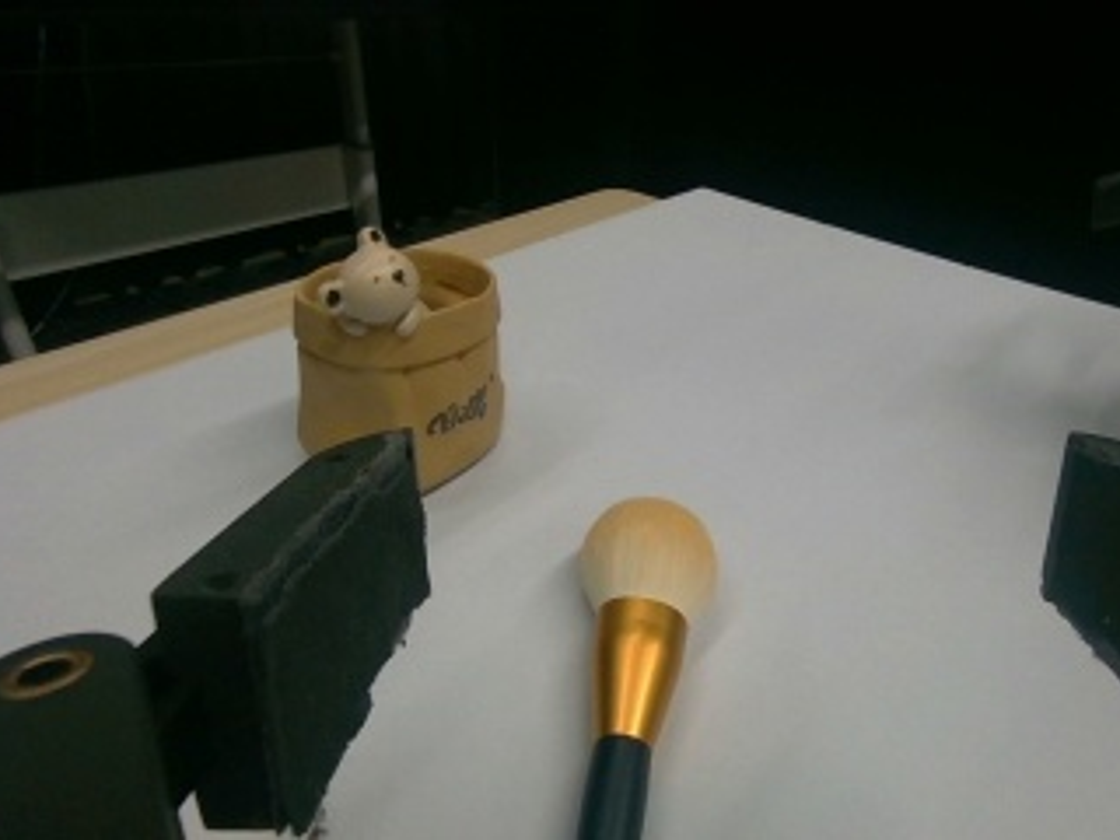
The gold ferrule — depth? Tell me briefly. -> It's about 23.3 centimetres away.
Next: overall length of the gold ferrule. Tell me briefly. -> It's about 4.2 centimetres long.
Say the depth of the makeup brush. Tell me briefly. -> 24.6 centimetres or so.
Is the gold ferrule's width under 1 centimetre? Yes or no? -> no
